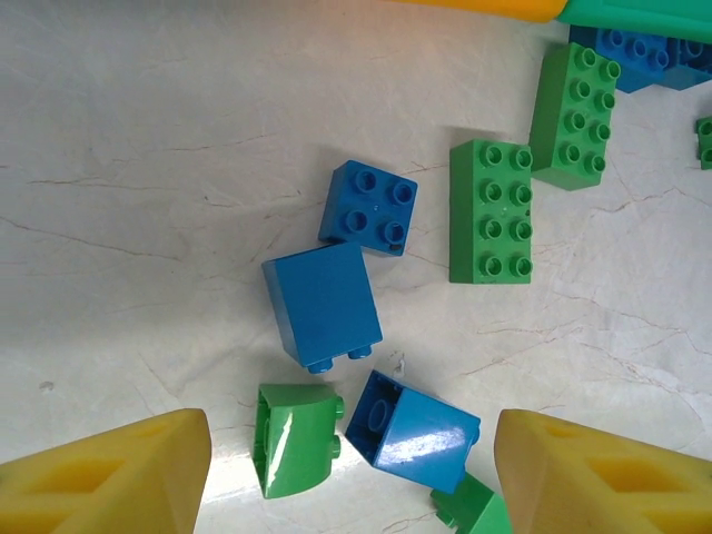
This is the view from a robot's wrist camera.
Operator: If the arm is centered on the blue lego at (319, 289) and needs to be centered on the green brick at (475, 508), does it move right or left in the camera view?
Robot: right
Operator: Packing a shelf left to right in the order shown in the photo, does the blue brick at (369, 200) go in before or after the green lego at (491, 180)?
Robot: before
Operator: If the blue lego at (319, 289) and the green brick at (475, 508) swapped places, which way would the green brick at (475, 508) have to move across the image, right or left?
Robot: left
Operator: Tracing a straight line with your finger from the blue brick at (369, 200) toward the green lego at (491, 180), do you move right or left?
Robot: right
